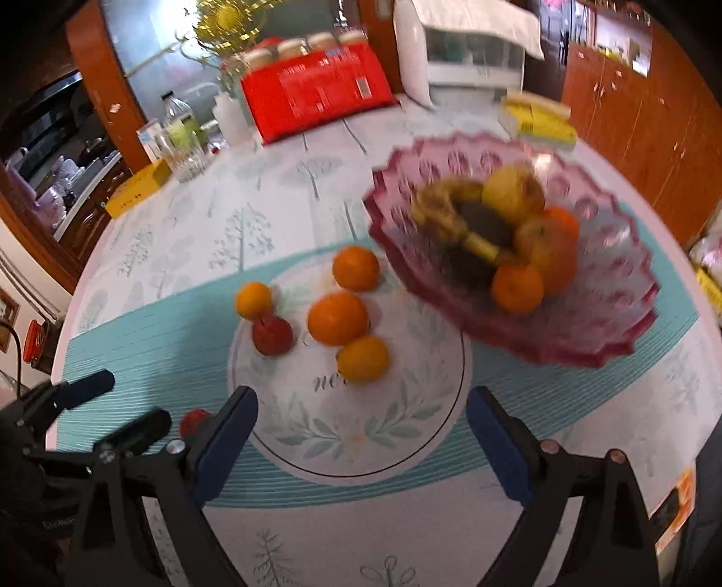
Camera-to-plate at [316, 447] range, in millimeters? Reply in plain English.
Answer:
The plate at [316, 447] has a depth from the camera of 183 mm.
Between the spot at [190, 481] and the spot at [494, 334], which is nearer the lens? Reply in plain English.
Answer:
Of the spot at [494, 334] and the spot at [190, 481], the camera is closer to the spot at [190, 481].
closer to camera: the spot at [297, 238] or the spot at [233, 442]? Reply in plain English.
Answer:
From the camera's viewpoint, the closer of the spot at [297, 238] and the spot at [233, 442] is the spot at [233, 442].
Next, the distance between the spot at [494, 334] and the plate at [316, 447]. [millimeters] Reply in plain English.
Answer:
distance from the spot at [494, 334] to the plate at [316, 447] is roughly 144 mm
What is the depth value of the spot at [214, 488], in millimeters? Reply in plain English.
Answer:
Along the camera's viewing axis, the spot at [214, 488] is 65 mm out.
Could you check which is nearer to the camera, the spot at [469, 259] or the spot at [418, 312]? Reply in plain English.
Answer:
Of the spot at [418, 312] and the spot at [469, 259], the one nearer the lens is the spot at [469, 259].
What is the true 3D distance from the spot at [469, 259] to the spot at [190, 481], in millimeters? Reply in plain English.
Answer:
In the real scene, the spot at [469, 259] and the spot at [190, 481] are separated by 205 mm, point to point.
